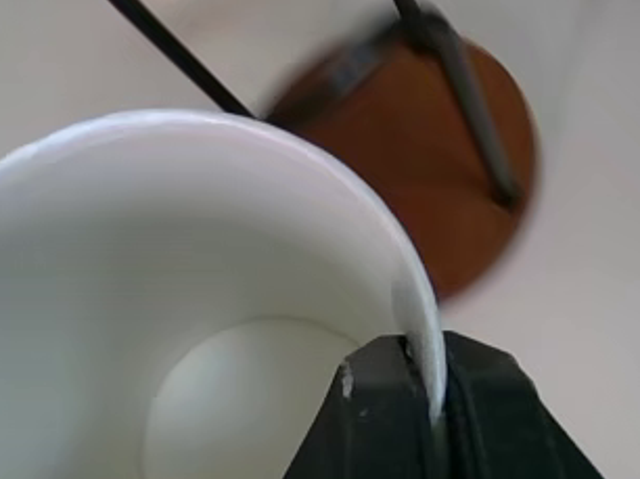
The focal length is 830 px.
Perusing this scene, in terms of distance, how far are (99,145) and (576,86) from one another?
21.4cm

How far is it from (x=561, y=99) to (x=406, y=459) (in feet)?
0.740

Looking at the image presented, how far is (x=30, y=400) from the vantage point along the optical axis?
122mm

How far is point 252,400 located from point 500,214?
13.7cm

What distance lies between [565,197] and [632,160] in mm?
23

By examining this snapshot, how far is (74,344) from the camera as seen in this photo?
0.128 m

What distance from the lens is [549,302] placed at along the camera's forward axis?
10.05 inches

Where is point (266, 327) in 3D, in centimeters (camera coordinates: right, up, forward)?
(-1.0, -1.6, 15.0)

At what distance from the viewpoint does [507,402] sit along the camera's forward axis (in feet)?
0.239

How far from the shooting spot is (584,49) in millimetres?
274

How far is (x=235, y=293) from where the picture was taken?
0.465ft

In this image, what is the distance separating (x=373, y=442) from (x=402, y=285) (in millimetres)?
22

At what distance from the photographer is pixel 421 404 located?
7.4cm

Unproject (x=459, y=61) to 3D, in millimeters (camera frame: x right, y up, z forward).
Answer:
(46, 58, 277)

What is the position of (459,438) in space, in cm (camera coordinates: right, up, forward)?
(1.2, -1.7, 7.1)

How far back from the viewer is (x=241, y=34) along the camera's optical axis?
0.321m

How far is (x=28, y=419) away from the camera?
12.3 cm
